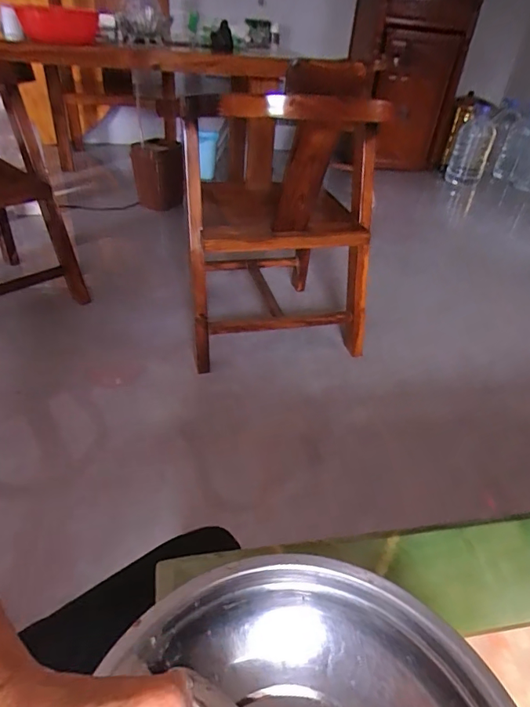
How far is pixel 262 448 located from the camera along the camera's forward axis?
1249mm

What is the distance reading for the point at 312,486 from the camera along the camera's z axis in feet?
4.001

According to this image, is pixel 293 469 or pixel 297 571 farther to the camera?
pixel 293 469

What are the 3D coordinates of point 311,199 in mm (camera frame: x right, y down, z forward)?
(121, -398, 1171)

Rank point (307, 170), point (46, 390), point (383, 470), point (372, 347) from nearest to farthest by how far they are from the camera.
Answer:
1. point (307, 170)
2. point (383, 470)
3. point (46, 390)
4. point (372, 347)

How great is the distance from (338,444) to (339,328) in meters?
0.397

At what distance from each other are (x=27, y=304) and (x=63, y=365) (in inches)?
18.05

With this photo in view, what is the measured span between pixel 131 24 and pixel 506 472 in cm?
238.8

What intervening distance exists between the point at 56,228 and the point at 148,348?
1.645 feet

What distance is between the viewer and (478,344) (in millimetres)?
1480

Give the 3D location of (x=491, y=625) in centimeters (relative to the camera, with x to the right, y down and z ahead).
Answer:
(18.4, 22.1, 36.7)

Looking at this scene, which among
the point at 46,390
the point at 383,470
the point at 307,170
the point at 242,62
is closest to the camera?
the point at 307,170

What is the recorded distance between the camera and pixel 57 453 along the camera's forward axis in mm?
1320

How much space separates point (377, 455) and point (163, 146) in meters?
1.728

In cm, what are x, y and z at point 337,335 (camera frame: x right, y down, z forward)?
(23.3, -5.9, 145.3)

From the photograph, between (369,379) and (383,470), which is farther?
(369,379)

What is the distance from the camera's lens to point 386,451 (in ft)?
3.949

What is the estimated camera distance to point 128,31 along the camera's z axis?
7.000ft

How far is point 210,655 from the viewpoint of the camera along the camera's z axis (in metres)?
0.319

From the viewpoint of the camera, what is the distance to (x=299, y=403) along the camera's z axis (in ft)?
4.137

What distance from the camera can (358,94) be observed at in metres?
1.010

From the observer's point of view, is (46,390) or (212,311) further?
(212,311)

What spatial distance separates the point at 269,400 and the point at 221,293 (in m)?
0.730
